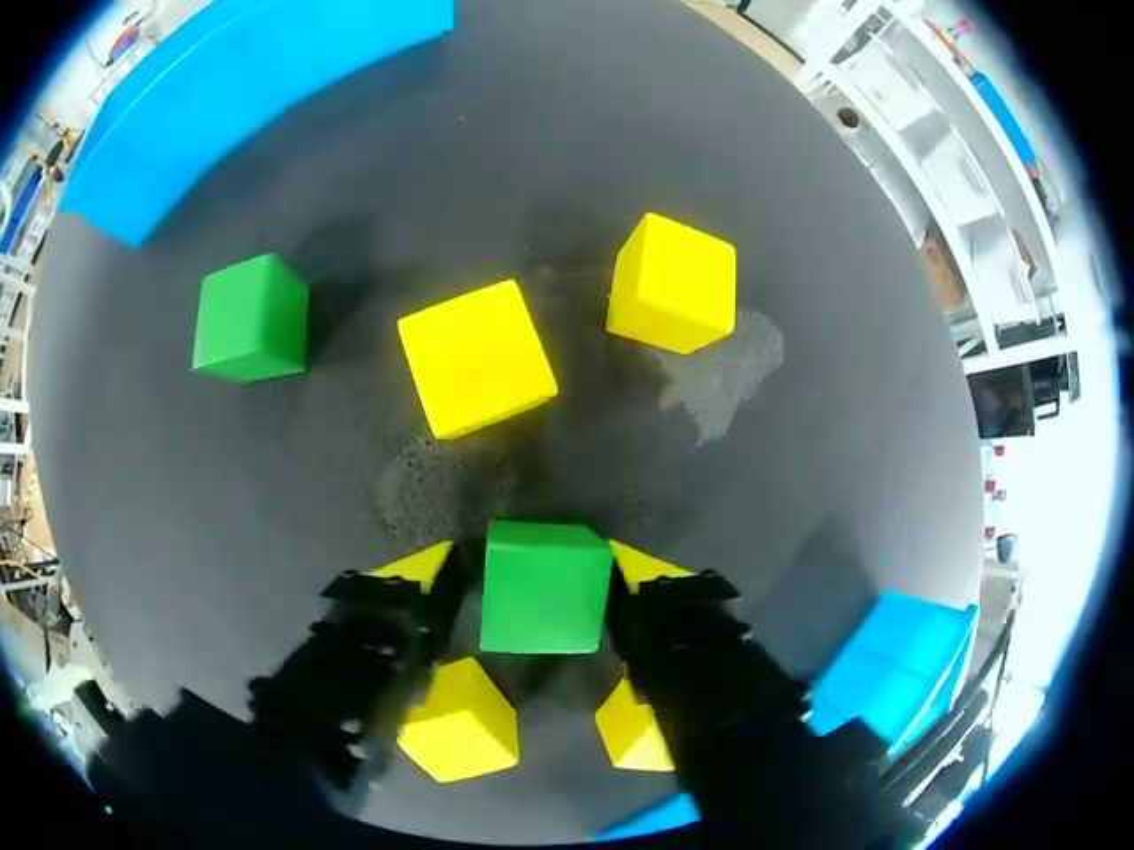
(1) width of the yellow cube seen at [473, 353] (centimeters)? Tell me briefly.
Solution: Around 3 centimeters across.
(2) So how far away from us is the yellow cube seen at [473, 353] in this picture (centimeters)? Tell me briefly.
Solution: Close to 8 centimeters.
